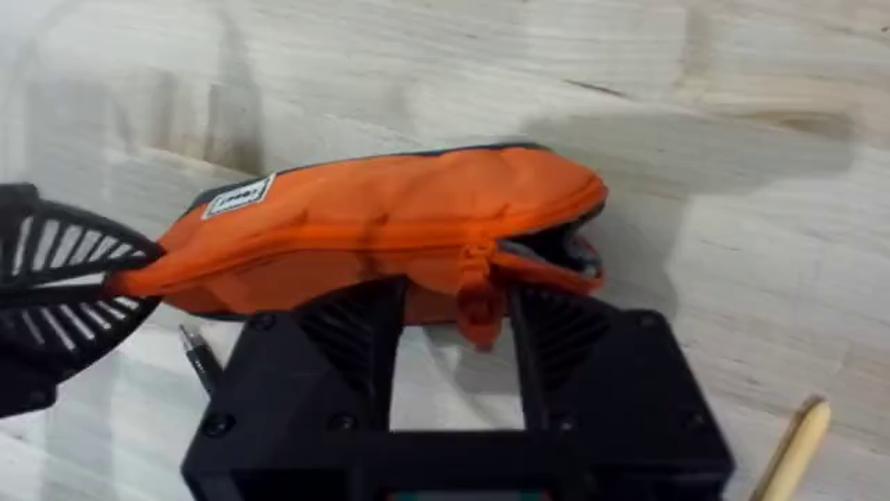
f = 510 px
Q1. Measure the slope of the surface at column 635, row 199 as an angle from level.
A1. 0°

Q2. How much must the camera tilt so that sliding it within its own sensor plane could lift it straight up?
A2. 76°

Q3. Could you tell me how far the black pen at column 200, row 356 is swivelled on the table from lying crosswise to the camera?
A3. 57°

